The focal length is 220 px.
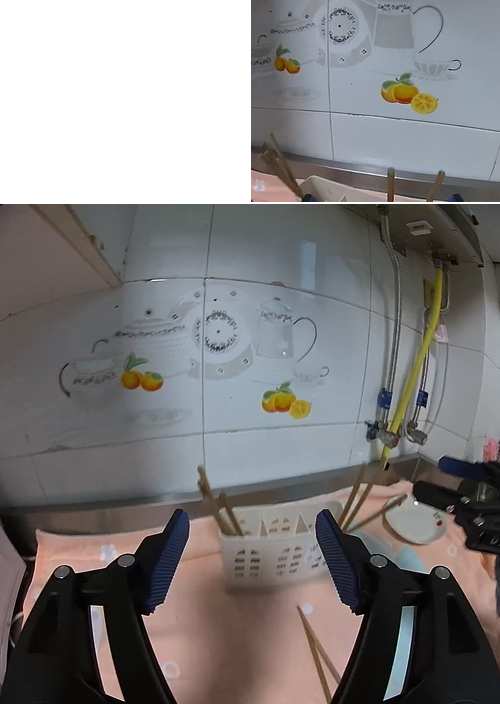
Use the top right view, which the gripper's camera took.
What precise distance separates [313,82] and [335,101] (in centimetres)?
5.7

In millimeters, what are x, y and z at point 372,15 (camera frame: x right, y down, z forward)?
(-6, -145, 348)

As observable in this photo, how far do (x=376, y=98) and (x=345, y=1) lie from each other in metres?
0.184

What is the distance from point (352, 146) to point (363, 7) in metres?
0.266

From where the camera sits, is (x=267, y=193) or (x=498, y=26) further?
(x=267, y=193)

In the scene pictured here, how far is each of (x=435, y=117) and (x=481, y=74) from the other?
0.110 metres

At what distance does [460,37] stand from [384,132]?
21.8cm

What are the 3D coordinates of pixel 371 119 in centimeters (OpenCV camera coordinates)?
(-0.7, 3.4, 40.1)

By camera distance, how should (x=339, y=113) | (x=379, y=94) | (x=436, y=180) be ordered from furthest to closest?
(x=339, y=113) > (x=379, y=94) > (x=436, y=180)

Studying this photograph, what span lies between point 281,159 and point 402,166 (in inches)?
9.24

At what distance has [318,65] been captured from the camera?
1.297 ft

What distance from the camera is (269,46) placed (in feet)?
1.339

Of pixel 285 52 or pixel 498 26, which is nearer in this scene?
pixel 498 26

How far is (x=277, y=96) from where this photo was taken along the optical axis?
0.437 meters

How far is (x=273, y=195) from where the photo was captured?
0.447 m

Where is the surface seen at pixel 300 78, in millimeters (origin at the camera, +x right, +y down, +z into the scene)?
(-147, -49, 411)

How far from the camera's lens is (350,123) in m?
0.414

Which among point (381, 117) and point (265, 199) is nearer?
point (381, 117)

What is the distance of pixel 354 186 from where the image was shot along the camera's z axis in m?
0.418

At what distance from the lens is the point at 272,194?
1.477ft

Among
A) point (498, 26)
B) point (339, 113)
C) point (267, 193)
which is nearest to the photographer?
point (498, 26)

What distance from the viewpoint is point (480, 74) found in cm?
33.1

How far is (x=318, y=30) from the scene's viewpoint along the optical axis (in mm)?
376
